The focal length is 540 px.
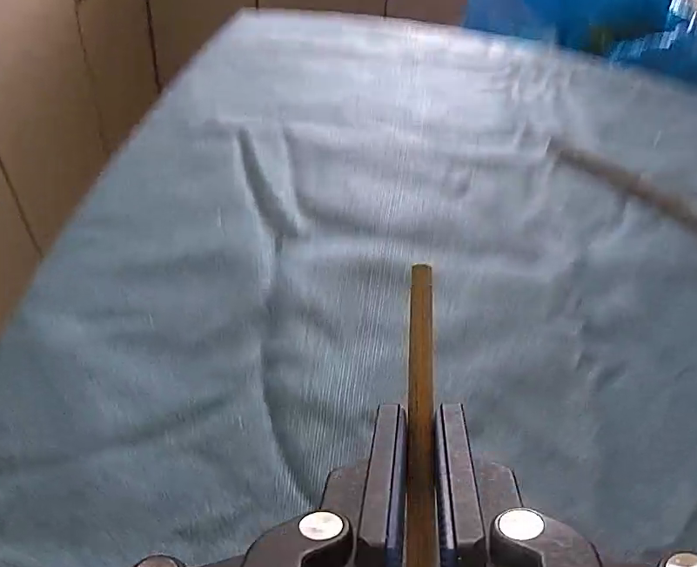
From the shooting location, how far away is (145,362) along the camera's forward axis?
0.24 m

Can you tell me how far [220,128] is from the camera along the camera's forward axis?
1.216ft

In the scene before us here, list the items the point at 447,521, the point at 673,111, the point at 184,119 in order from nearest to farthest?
the point at 447,521 → the point at 184,119 → the point at 673,111

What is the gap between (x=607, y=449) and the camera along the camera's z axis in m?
0.22

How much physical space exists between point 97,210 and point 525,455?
28.1cm

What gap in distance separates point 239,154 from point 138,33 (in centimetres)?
136.9

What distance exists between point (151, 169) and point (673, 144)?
0.43 metres

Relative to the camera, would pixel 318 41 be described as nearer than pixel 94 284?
No

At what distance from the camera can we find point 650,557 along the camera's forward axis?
18.3 centimetres

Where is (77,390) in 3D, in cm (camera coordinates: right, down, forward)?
(-13.1, 5.0, 22.9)

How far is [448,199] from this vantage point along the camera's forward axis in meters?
0.33

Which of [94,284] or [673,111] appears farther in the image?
[673,111]

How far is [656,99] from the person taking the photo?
45.9 cm

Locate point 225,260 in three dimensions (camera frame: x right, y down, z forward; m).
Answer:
(-0.067, -0.012, 0.288)

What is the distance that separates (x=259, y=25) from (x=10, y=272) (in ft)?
2.86

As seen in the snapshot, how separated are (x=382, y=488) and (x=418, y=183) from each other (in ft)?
0.89

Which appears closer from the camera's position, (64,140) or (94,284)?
(94,284)

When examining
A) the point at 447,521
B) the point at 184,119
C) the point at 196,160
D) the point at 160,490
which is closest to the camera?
the point at 447,521

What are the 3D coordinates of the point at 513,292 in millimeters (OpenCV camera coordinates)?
(90, 5, 282)

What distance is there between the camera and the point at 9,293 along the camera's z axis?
1021 mm

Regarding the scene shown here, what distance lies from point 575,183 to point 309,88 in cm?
22.2

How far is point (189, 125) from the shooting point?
0.37 metres

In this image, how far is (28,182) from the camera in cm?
104.2
